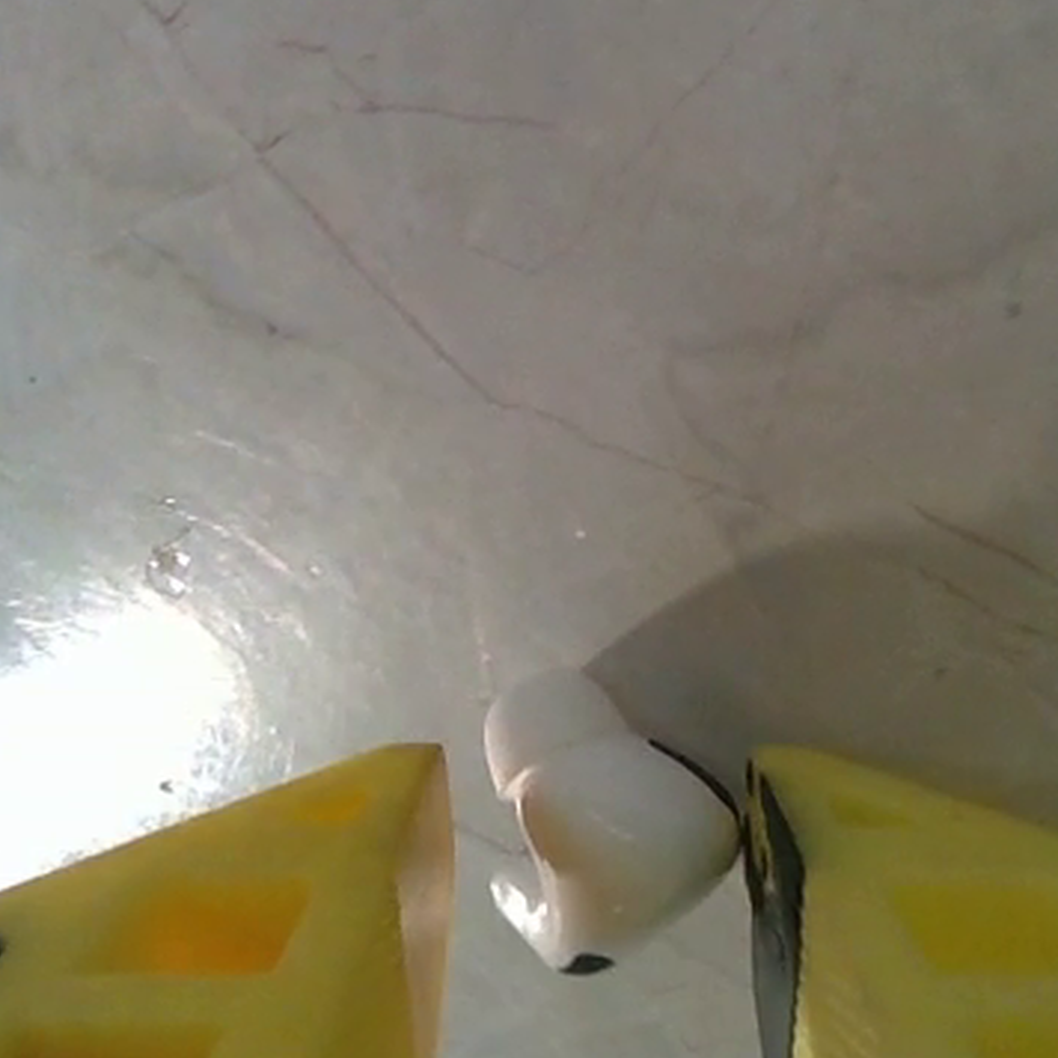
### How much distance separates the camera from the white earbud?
0.090 meters

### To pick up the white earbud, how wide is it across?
0.022 meters

